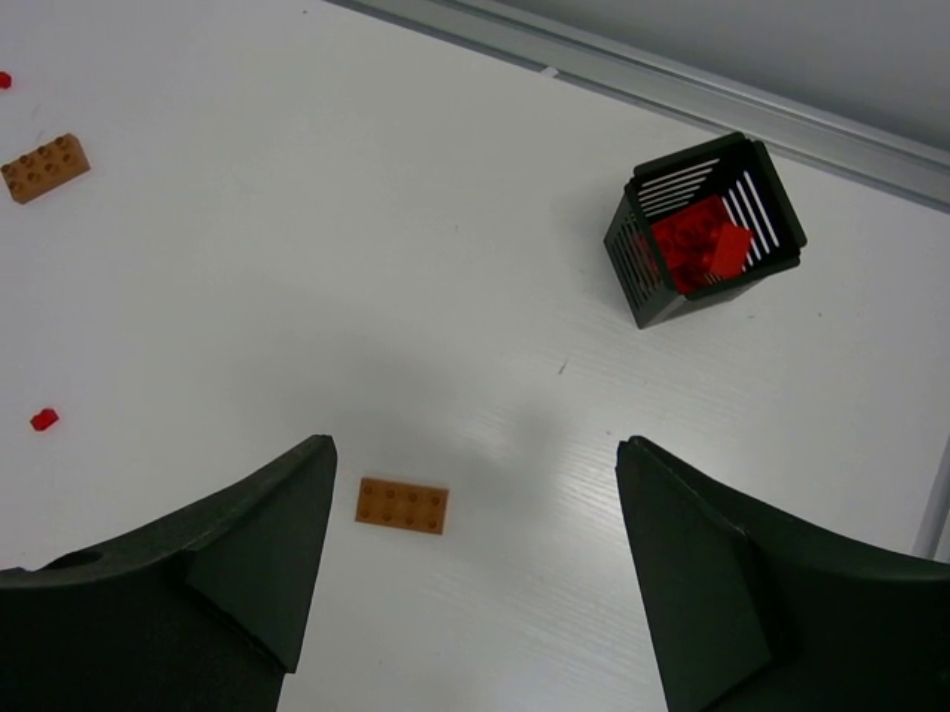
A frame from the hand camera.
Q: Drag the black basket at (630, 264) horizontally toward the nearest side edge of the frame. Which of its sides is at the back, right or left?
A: Left.
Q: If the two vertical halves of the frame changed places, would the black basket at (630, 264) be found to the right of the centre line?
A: No.
